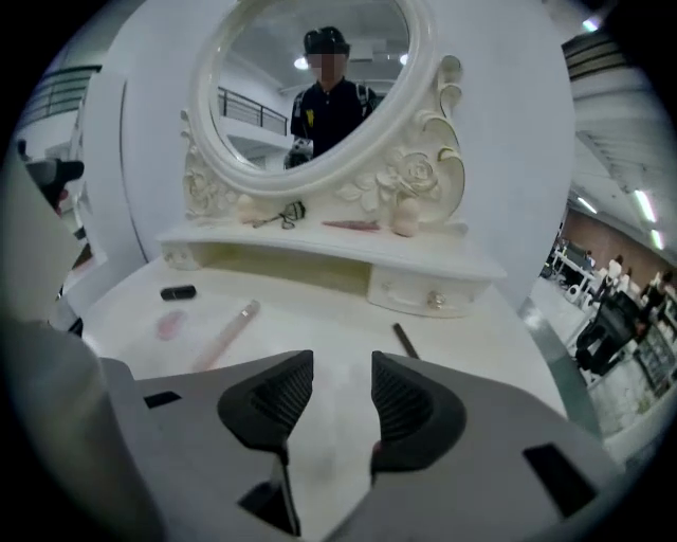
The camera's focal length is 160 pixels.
**Question:** If you stretched a string from pixel (333, 293) straight to pixel (280, 349), how long would it be?
Options: 7 centimetres | 12 centimetres
**Answer:** 12 centimetres

**Question:** In terms of depth, which comes first from the camera: pixel (333, 154) or pixel (280, 349)?
Options: pixel (280, 349) | pixel (333, 154)
**Answer:** pixel (280, 349)

**Question:** What depth does the camera see pixel (333, 293) at?
Options: 26 centimetres | 40 centimetres
**Answer:** 26 centimetres

**Question:** What is the distance between the camera and pixel (242, 323)?
Options: 2 centimetres | 9 centimetres | 19 centimetres | 4 centimetres
**Answer:** 19 centimetres

**Question:** How far into the scene is pixel (421, 203), counting from the camera?
Options: 14 centimetres | 23 centimetres
**Answer:** 23 centimetres

